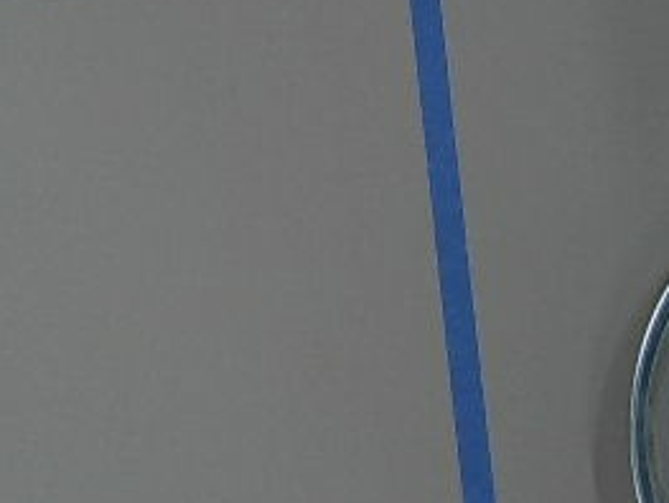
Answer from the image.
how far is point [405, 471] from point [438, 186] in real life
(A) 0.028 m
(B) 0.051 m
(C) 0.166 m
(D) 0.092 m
(D)
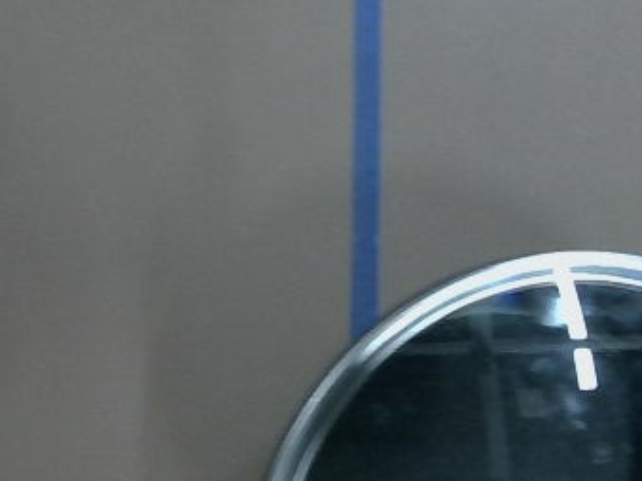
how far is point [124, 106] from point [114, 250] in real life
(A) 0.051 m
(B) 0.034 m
(A)
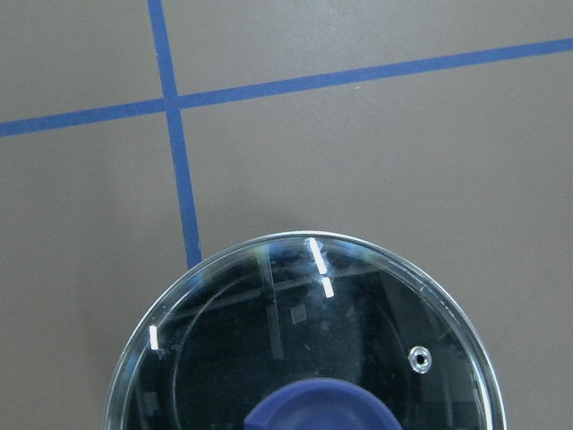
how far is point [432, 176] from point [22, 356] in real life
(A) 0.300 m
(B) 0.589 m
(A)
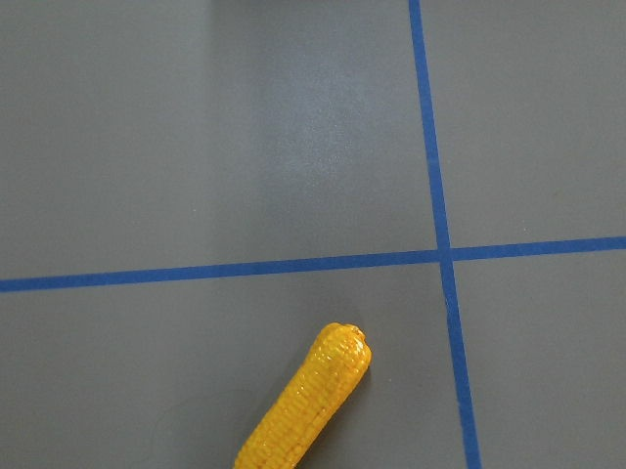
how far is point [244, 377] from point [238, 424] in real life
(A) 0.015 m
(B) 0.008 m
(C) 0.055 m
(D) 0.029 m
(D)
